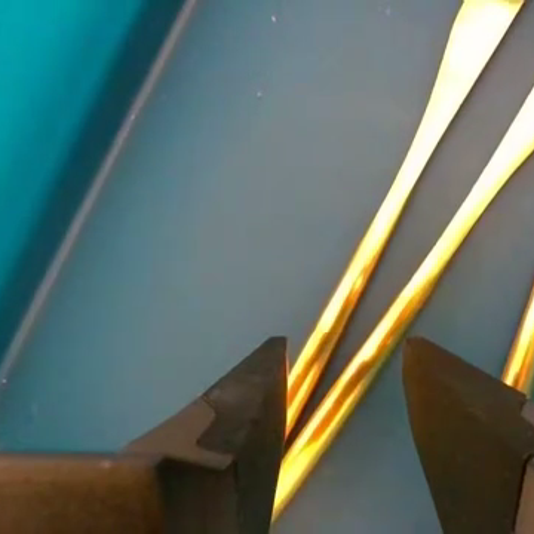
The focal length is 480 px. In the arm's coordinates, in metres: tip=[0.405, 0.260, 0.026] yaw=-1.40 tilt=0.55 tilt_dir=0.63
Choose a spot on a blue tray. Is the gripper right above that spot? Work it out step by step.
Blue tray: pixel (114, 172)
Spot straight below the gripper: (364, 351)
Offset right in the picture: about -0.086 m
Offset up in the picture: about 0.061 m
Picture right, in the arm's axes = (cos(yaw), sin(yaw)) = (cos(-1.40), sin(-1.40)) = (0.170, -0.985)
Picture up, in the arm's axes = (-sin(yaw), cos(yaw)) = (0.985, 0.170)
Move = offset right * picture right + offset up * picture up = -0.086 * (0.170, -0.985) + 0.061 * (0.985, 0.170) = (0.045, 0.095) m
New position = tip + move = (0.405, 0.260) + (0.045, 0.095) = (0.450, 0.355) m
Length of the move = sqrt(0.045^2 + 0.095^2) = 0.105 m
Lined up (within 0.02 m)? 0.105 >= 0.02, so no
